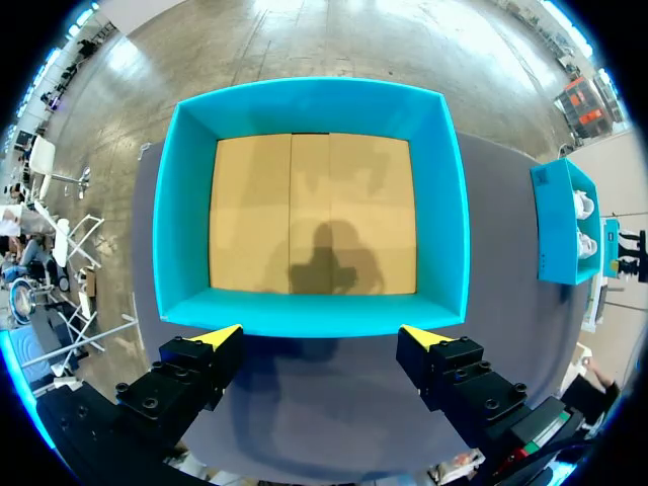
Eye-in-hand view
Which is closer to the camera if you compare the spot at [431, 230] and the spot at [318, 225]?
the spot at [431, 230]
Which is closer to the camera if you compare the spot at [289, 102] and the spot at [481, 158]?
the spot at [289, 102]
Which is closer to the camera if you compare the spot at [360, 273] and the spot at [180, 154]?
the spot at [180, 154]
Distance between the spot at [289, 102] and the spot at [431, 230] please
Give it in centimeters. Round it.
about 27 centimetres
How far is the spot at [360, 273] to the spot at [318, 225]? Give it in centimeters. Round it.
about 10 centimetres
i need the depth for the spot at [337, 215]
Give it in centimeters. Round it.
about 34 centimetres
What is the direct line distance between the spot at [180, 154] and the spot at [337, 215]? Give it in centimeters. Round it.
about 26 centimetres
